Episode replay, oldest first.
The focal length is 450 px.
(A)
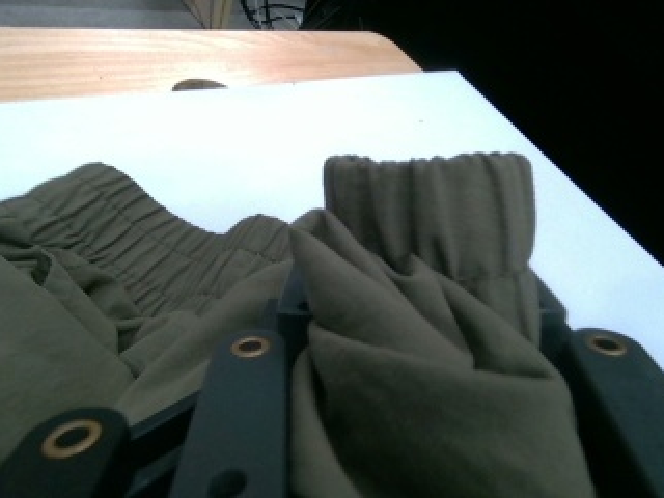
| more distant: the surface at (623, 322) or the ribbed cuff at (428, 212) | the surface at (623, 322) |
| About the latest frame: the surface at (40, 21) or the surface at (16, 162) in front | the surface at (16, 162) |
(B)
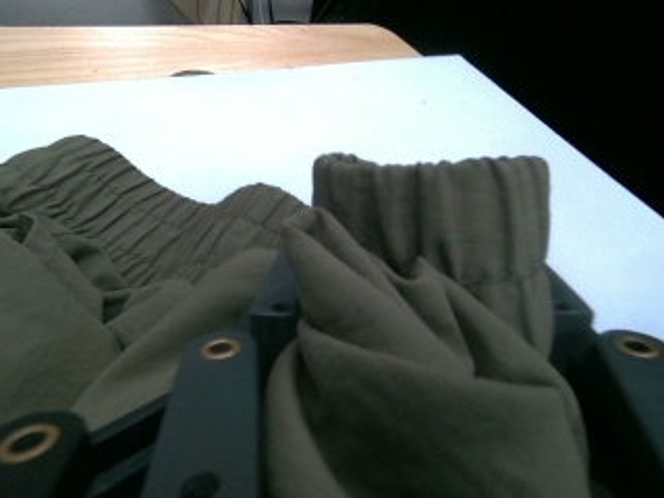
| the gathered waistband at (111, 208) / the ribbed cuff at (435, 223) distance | 5 in |
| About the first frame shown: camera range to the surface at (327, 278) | 3 in |
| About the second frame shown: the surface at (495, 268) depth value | 3 in |
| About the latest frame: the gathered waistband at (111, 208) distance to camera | 7 in |
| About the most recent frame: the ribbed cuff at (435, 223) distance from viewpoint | 3 in |
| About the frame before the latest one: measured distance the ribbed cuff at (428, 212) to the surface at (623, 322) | 11 in |
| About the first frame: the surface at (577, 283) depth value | 12 in |
